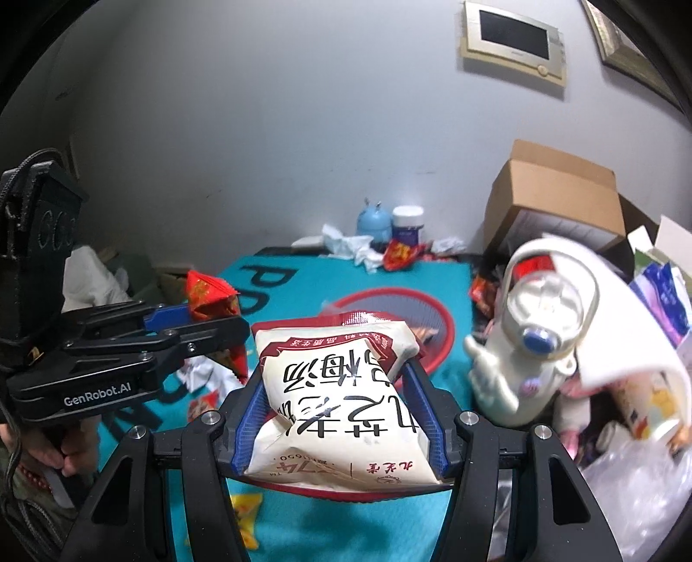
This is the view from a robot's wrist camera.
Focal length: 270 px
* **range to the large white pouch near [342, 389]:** 7.8 centimetres
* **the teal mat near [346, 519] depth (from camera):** 17.9 centimetres
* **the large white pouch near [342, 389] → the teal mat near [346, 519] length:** 20.2 centimetres
